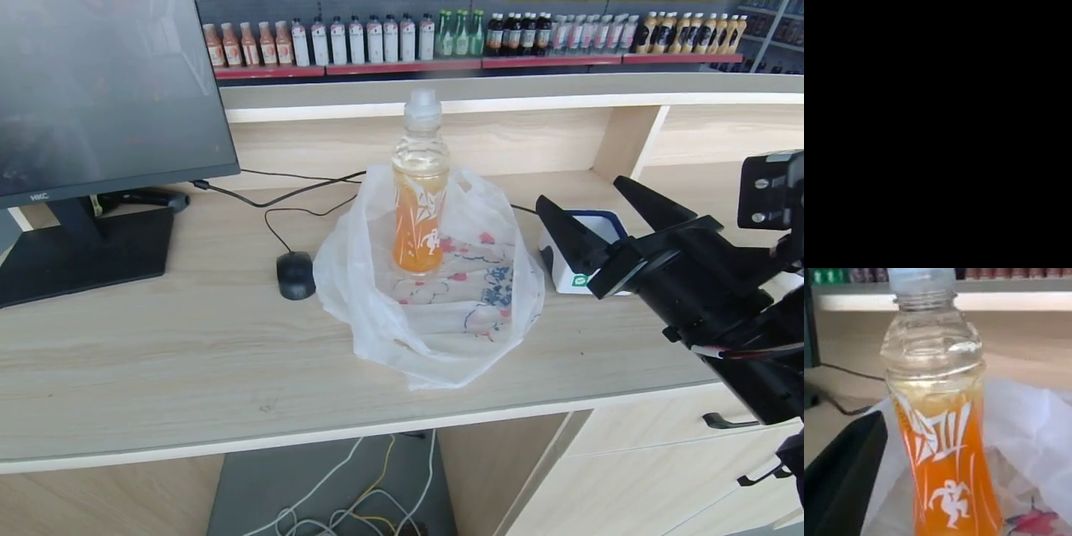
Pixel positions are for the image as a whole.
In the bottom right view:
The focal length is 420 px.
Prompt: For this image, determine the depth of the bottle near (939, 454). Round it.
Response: 29 centimeters

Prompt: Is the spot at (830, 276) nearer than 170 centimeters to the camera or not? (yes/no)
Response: no

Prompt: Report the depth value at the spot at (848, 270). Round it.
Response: 223 centimeters

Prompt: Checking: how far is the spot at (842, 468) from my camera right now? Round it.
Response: 10 centimeters

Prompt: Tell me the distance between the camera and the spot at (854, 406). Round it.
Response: 70 centimeters

